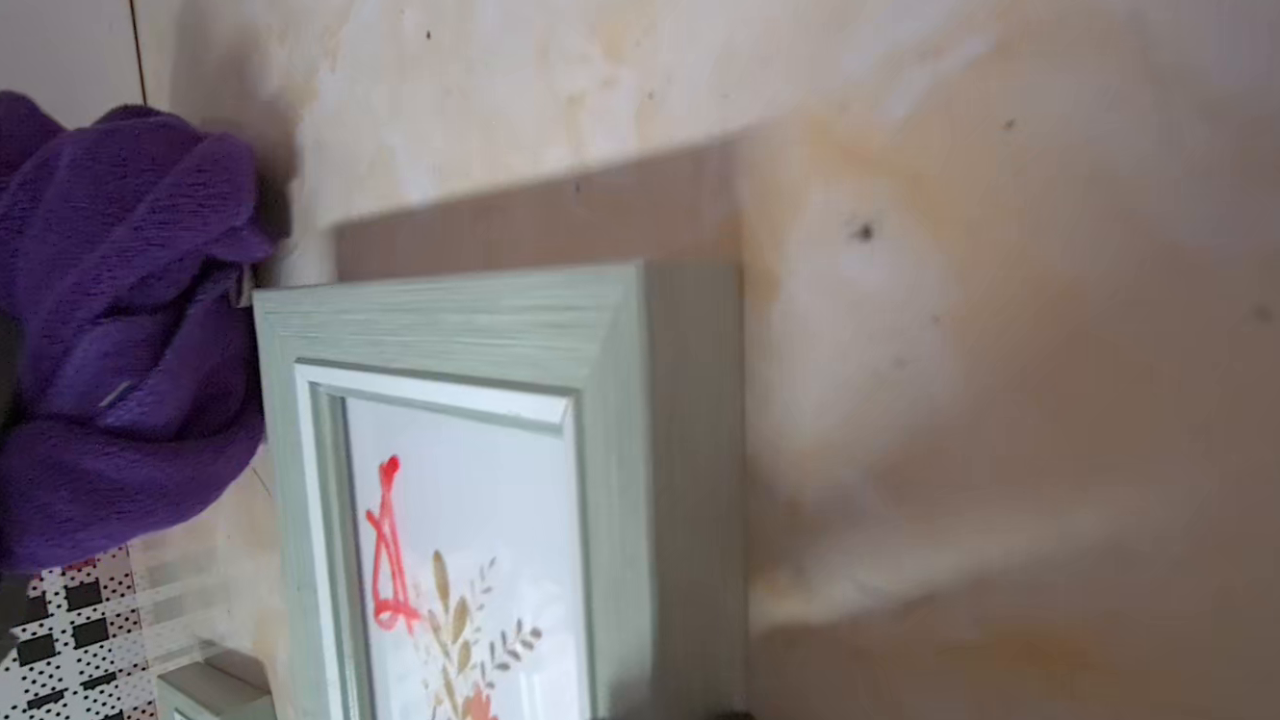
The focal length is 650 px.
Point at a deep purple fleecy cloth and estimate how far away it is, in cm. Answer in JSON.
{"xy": [95, 229], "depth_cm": 17.2}
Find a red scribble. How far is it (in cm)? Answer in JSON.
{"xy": [397, 610], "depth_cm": 16.1}
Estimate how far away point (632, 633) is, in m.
0.091
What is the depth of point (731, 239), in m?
0.092
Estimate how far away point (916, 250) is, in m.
0.075
